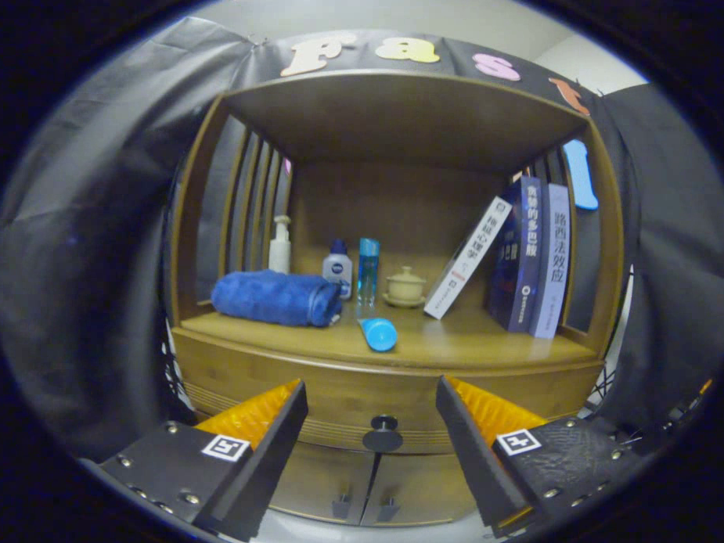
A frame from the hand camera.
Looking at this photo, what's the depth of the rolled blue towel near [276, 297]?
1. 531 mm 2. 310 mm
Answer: 2.
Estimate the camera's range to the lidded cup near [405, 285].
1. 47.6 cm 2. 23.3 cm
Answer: 1.
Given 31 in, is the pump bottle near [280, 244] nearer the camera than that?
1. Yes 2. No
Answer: 1.
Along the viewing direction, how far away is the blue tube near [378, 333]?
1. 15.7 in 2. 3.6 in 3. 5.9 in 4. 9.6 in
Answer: 4.
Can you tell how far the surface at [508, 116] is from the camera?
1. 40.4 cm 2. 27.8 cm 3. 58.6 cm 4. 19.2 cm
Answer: 2.
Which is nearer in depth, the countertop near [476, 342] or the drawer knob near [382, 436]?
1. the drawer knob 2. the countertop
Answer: 1.
